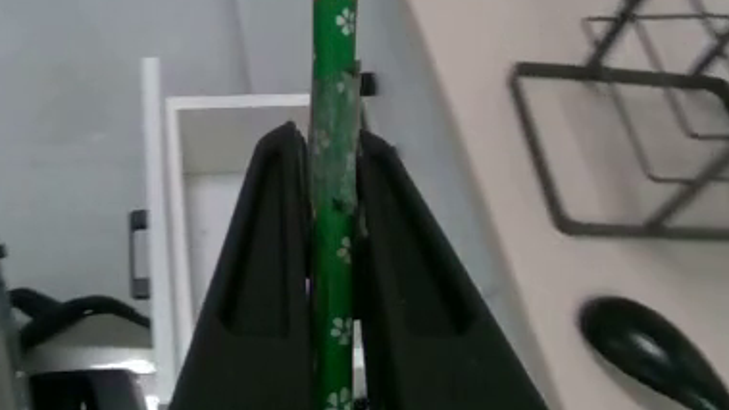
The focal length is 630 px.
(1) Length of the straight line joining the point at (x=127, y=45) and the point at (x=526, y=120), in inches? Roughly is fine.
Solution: 48 inches
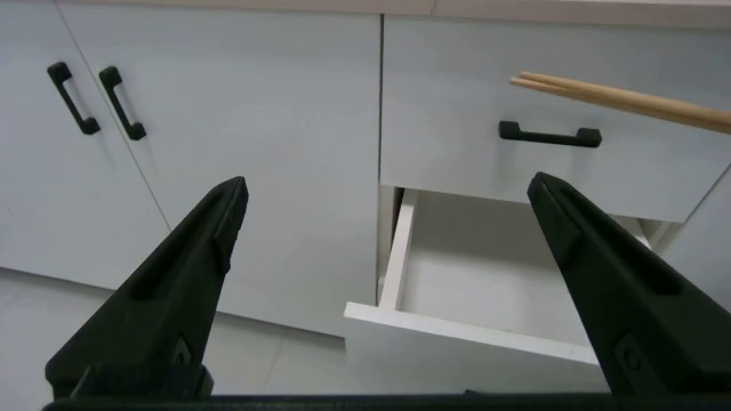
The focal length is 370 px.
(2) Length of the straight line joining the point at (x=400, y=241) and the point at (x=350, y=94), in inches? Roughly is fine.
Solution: 8 inches
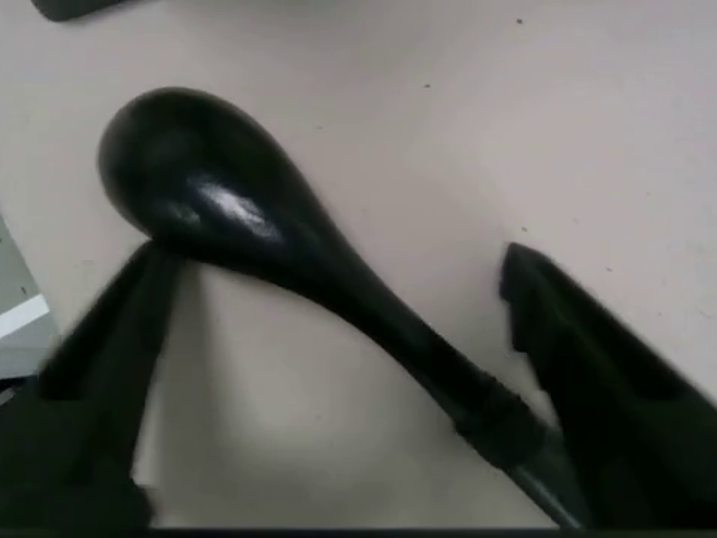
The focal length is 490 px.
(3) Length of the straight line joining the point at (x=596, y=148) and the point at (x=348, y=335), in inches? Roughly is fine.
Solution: 4 inches
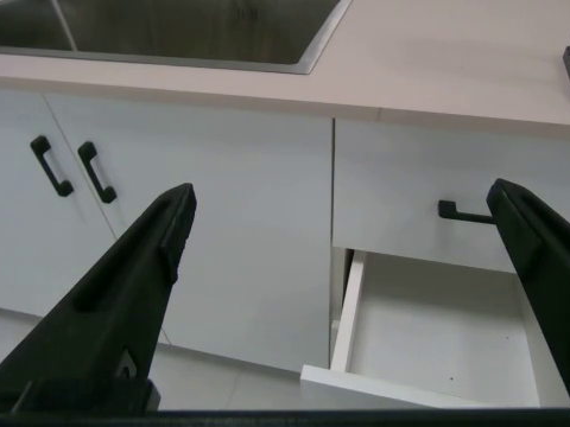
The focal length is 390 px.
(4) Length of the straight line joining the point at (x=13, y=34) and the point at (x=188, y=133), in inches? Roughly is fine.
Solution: 24 inches
